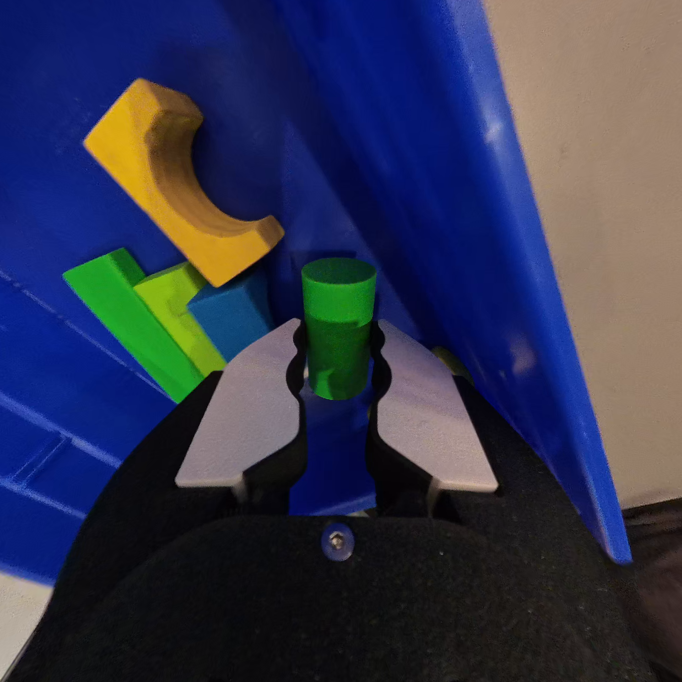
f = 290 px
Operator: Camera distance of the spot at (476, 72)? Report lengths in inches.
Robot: I'd say 1.2 in.
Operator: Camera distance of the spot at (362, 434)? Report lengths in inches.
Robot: I'd say 8.3 in.
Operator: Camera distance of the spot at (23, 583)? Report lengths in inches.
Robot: I'd say 63.6 in.
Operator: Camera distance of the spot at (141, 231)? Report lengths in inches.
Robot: I'd say 5.4 in.
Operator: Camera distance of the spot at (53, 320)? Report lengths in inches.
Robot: I'd say 6.4 in.
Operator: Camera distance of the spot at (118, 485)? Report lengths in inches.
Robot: I'd say 2.4 in.
